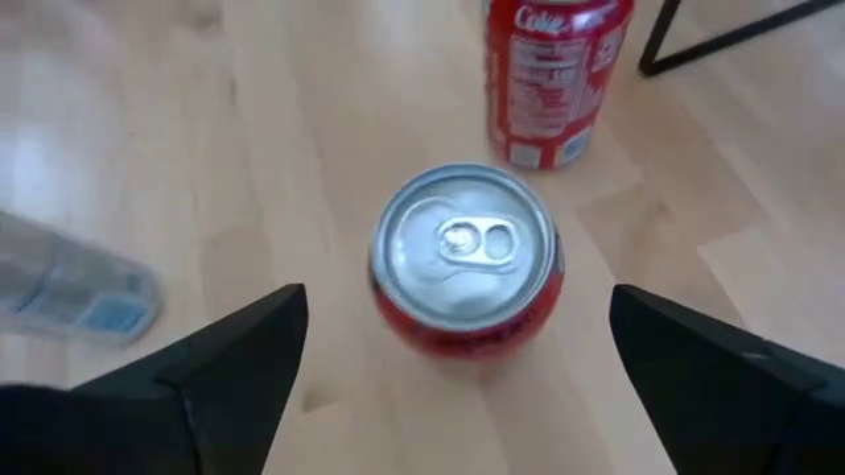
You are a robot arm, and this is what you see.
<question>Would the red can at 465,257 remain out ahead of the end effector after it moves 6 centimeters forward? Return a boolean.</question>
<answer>false</answer>
